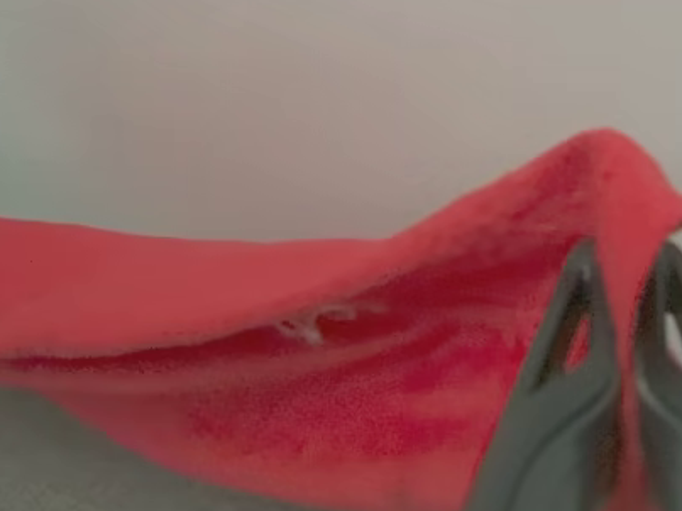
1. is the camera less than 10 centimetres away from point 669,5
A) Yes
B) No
B
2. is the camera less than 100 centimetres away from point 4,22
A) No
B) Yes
B
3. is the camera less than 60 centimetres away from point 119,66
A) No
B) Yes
B
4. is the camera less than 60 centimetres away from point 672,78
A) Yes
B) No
A
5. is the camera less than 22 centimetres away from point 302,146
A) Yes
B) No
B
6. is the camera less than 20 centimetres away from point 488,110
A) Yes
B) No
B
